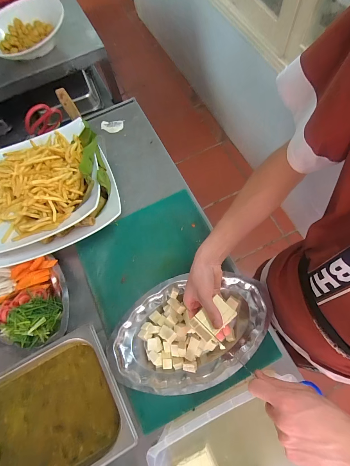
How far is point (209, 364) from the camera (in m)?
0.53
